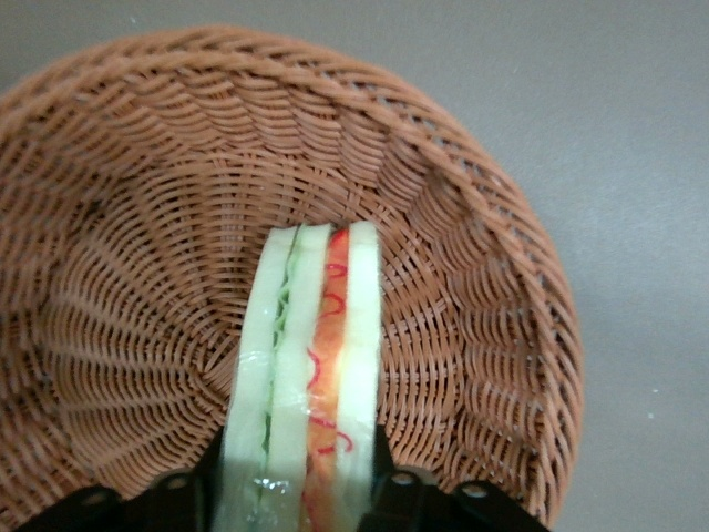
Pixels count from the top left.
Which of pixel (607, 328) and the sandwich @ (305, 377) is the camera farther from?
pixel (607, 328)
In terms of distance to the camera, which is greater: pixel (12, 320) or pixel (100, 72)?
pixel (12, 320)
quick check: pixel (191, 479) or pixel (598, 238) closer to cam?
pixel (191, 479)
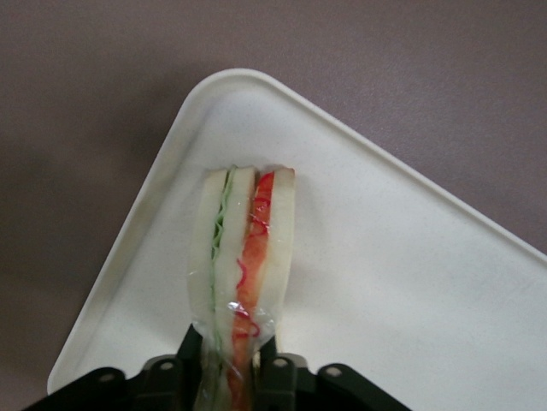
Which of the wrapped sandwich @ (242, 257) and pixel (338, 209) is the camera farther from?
pixel (338, 209)
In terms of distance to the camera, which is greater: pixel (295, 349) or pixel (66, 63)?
pixel (295, 349)
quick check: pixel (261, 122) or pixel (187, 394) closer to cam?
pixel (187, 394)
